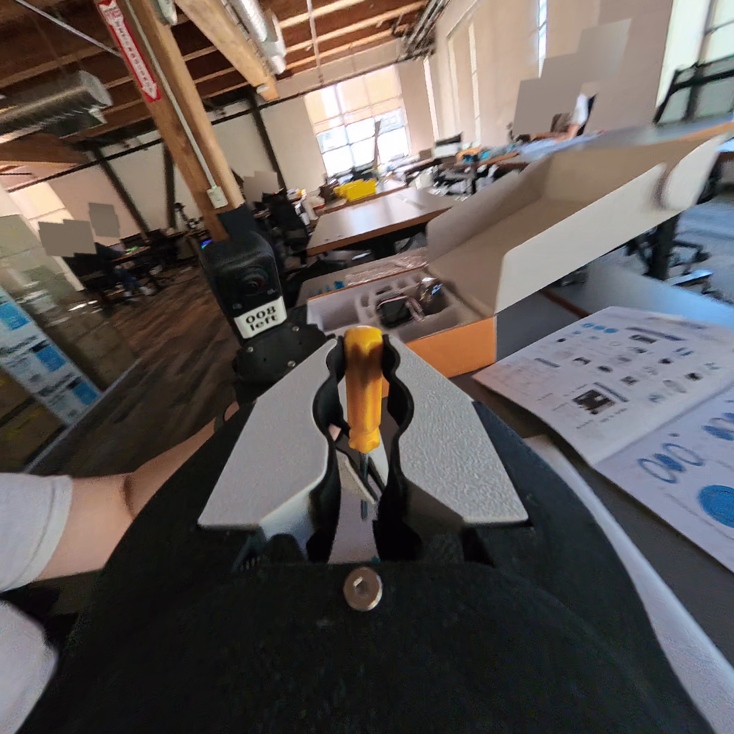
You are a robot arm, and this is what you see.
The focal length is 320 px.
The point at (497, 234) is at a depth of 66.3 cm.
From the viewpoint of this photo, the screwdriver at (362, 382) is 13.8 cm away.
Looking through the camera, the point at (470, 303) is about 54.1 cm away.
